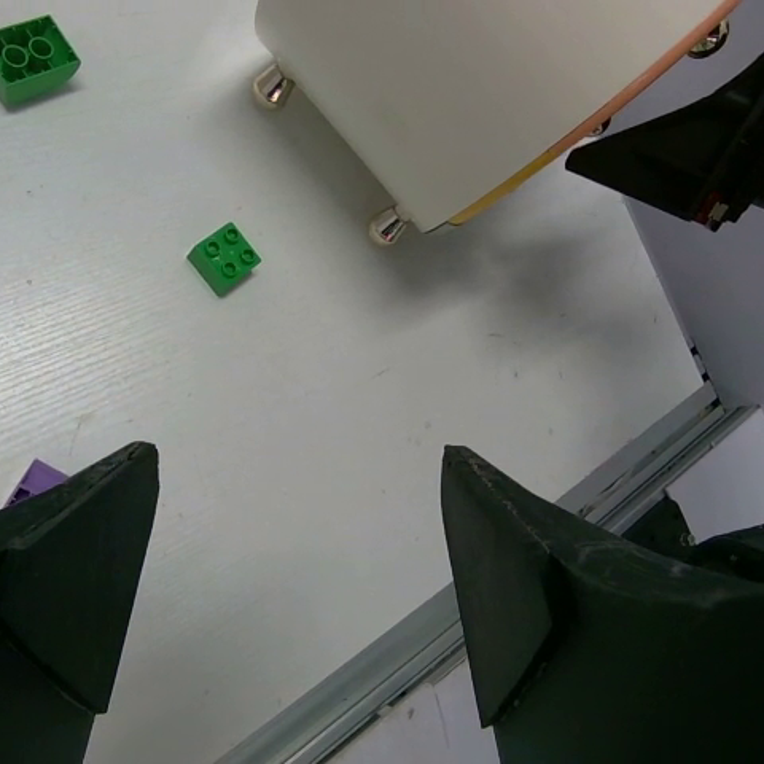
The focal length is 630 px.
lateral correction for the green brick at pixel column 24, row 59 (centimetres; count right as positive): -16.5
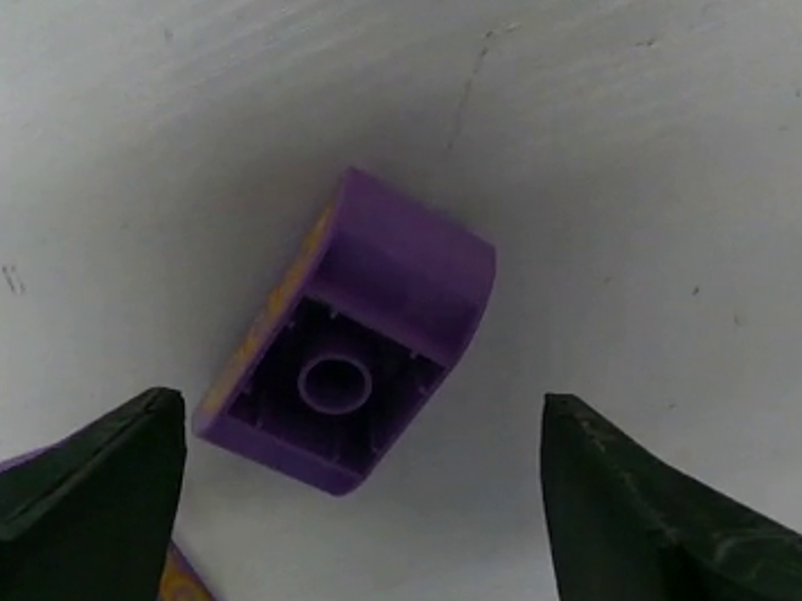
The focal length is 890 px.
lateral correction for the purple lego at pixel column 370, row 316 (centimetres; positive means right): +0.2
